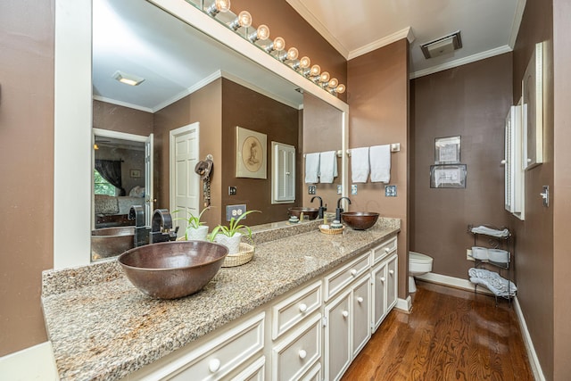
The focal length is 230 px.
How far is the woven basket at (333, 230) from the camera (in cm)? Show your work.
Endpoints: (318, 228), (344, 229)
True size ≈ 21.7 cm
Size in pixels = √((344 - 318)² + (229 - 228)²) = 26 px
Distance = focal length · true size / size in pixels = 230 · 21.7 / 26 = 192.0 cm
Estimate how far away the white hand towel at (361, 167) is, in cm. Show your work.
Endpoints: (359, 147), (360, 183)
True size ≈ 36.7 cm
Size in pixels = √((360 - 359)² + (183 - 147)²) = 36 px
Distance = focal length · true size / size in pixels = 230 · 36.7 / 36 = 234.5 cm
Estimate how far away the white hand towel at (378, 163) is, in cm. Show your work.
Endpoints: (380, 145), (380, 182)
True size ≈ 36.6 cm
Size in pixels = 182 - 145 = 37 px
Distance = focal length · true size / size in pixels = 230 · 36.6 / 37 = 227.5 cm
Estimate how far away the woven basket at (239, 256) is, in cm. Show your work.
Endpoints: (224, 267), (250, 244)
True size ≈ 17.0 cm
Size in pixels = √((250 - 224)² + (267 - 244)²) = 35 px
Distance = focal length · true size / size in pixels = 230 · 17.0 / 35 = 111.7 cm
